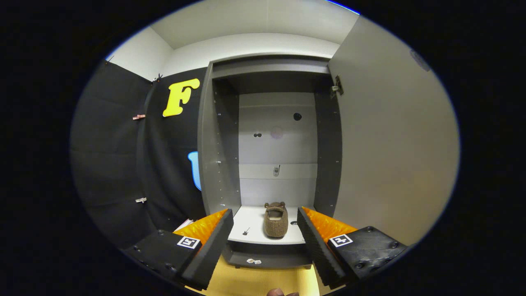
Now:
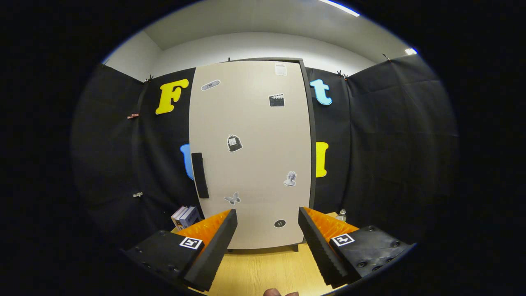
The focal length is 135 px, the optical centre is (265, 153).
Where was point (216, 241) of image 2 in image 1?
on the gripper
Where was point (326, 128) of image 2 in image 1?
hidden
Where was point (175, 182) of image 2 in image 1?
[182, 192]
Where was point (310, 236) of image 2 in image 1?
on the gripper
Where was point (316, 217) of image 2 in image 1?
on the gripper
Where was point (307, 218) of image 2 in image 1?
on the gripper
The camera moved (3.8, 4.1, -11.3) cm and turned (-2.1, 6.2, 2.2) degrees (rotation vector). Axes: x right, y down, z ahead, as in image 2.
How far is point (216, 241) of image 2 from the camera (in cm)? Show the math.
Match in image 1: it moves with the camera, so can't triangulate
Depth by eye ~ 7.5 cm
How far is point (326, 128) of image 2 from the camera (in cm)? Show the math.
Match in image 1: hidden, so can't triangulate
Depth by eye ~ 82.7 cm
